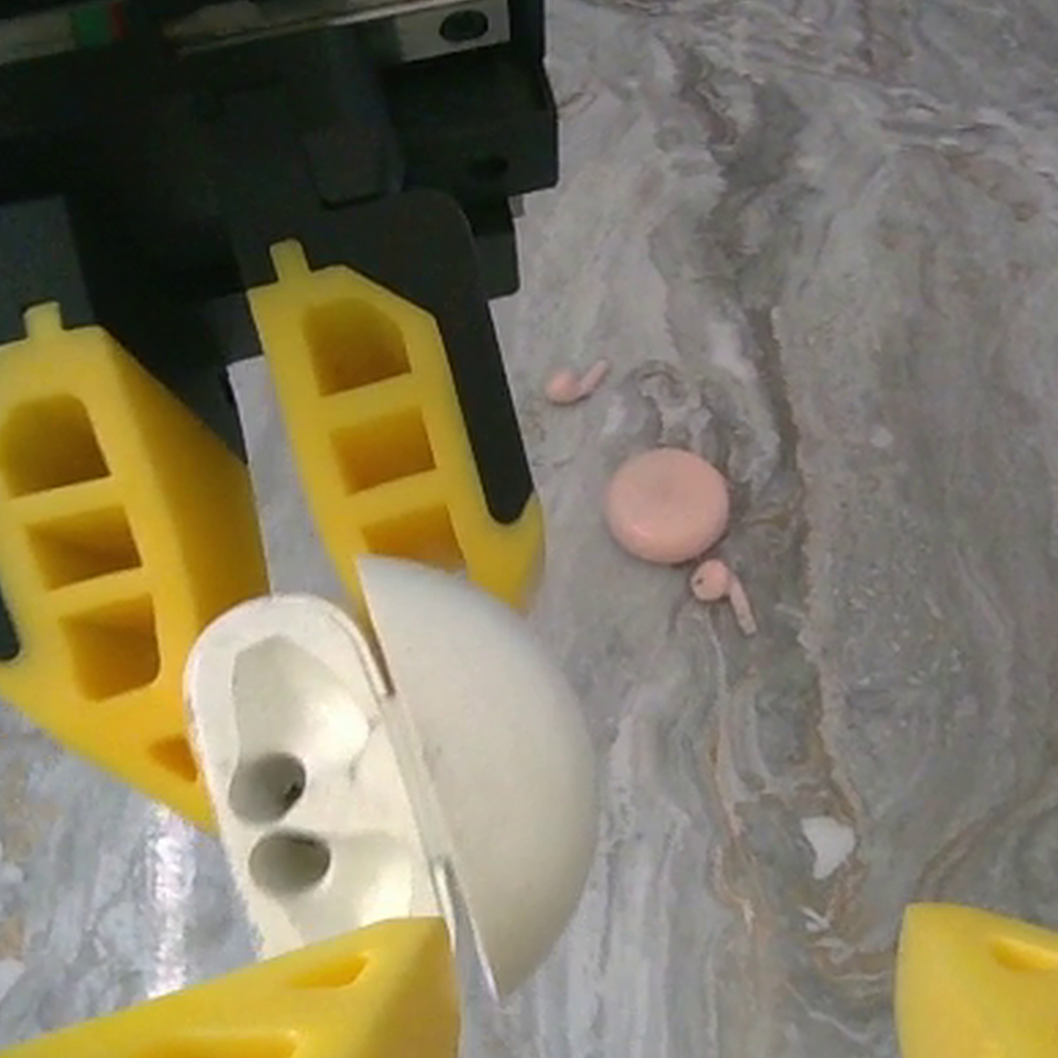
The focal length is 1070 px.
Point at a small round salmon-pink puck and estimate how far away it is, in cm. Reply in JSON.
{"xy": [666, 503], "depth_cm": 42.2}
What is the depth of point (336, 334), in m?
0.123
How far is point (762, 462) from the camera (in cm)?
45.4
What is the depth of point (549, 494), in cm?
44.4
